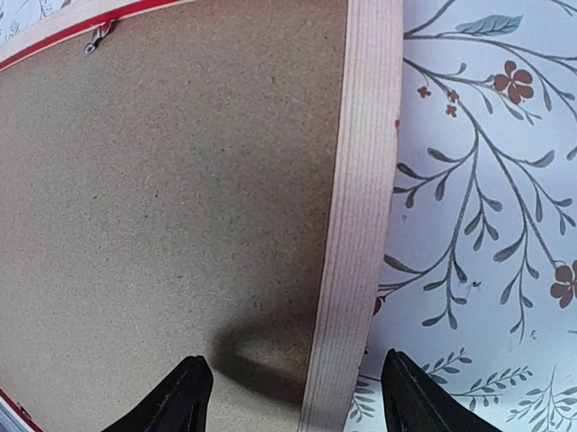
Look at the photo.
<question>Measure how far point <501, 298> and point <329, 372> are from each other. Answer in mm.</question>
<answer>Around 66 mm</answer>
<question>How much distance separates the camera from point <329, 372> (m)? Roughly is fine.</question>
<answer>Around 0.10 m</answer>
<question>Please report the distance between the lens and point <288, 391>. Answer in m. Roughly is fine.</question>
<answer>Around 0.10 m</answer>
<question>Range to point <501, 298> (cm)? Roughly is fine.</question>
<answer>Around 9 cm</answer>
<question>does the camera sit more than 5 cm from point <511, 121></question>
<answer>Yes</answer>
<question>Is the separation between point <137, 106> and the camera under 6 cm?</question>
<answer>No</answer>
